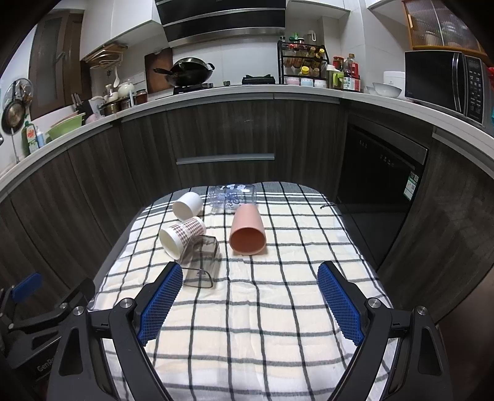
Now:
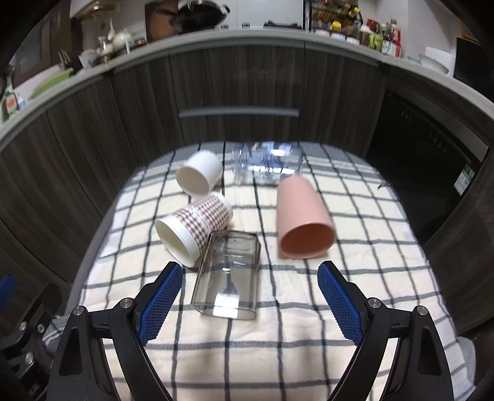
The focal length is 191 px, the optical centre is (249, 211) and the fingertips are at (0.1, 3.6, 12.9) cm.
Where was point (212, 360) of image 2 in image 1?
[186, 310]
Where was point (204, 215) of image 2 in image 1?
[187, 228]
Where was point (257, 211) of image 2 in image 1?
[223, 229]
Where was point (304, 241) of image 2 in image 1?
[249, 244]
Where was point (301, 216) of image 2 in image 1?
[240, 224]
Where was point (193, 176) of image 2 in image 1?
[182, 207]
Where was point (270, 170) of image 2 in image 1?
[231, 202]
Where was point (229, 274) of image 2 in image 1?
[201, 263]
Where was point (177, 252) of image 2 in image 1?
[171, 251]
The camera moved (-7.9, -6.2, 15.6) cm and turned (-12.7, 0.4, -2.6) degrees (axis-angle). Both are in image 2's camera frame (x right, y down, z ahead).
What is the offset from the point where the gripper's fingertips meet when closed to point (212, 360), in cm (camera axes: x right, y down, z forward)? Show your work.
In image 1: (186, 310)
Lens distortion: too large to triangulate
Estimated depth ≈ 16.0 cm
Right of the camera ≈ -4.1 cm
Down from the camera ≈ 16.4 cm
Offset = (right, down, depth) − fingertips = (-4.1, 16.4, 16.0) − (0.1, 3.6, 12.9) = (-4.2, 12.8, 3.1) cm
Would closing now pinch that exact spot? no
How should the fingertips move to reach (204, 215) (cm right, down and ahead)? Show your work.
In image 1: (187, 228)
Lens distortion: small
Corrected for the turn = (187, 228) rotated by (12.7, -0.4, 2.6) degrees = (185, 183)
Disparity in y = 183 − 215 = -32 px
Pixels from centre = 183 − 211 = -28 px
Depth = (focal length × move down − pixels from centre × move ahead) ÷ disparity = (191 × (-6.2) − (-28) × 15.6) ÷ (-32) = (-1184.2 − (-436.8)) ÷ (-32) = -747.4 ÷ (-32) = 23.4 cm
Right of the camera = (x − centre x) × depth ÷ focal length = (204 − 249) × 23.4 ÷ 191 = -5.5 cm
Down from the camera = (y − centre y) × depth ÷ focal length = (215 − 211) × 23.4 ÷ 191 = 0.5 cm
Offset = (right, down, depth) − fingertips = (-5.5, 0.5, 23.4) − (0.1, 3.6, 12.9) = (-5.6, -3.1, 10.5) cm
Would closing now pinch that exact spot? no
